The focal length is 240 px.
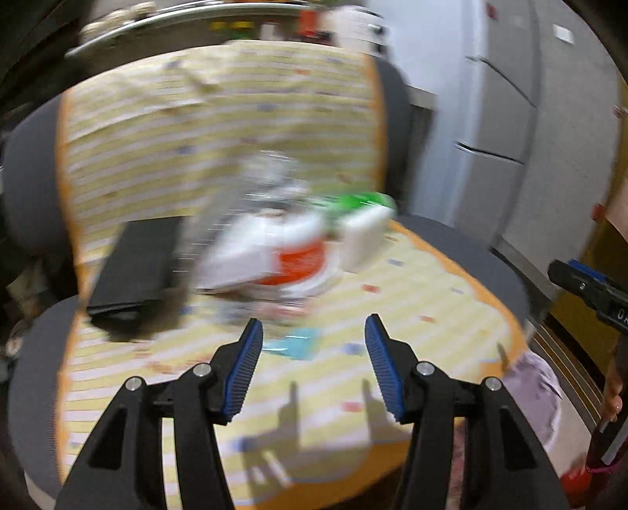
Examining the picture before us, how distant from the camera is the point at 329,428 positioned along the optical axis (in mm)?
153

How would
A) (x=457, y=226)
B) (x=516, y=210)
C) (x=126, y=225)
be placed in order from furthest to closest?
1. (x=516, y=210)
2. (x=457, y=226)
3. (x=126, y=225)

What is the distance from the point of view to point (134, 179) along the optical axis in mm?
278

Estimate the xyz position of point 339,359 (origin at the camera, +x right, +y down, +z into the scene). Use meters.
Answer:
(0.024, 0.094, 0.204)

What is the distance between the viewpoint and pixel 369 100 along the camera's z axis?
0.381 metres

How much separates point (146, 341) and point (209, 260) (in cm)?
11.8

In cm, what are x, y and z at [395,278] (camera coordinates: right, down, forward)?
(10.9, 3.1, 31.3)

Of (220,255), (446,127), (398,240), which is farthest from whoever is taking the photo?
(446,127)

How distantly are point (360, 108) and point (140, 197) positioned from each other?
1.311 ft

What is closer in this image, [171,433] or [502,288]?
[171,433]

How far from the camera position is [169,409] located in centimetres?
5.9

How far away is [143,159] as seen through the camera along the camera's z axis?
274 mm

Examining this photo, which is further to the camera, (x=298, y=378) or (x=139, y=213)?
(x=139, y=213)

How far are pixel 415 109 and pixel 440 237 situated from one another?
397mm

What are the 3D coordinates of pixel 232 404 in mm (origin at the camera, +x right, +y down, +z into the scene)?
(-27, 49, 66)

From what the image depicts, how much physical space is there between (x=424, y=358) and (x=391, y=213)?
0.219m

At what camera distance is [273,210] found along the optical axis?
0.254m

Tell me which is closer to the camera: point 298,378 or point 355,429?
point 355,429

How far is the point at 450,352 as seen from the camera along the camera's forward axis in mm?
210

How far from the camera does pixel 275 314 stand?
0.785 feet

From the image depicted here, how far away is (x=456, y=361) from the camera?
0.657 ft

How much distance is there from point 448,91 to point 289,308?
69.3 cm

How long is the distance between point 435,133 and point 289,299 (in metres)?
0.651
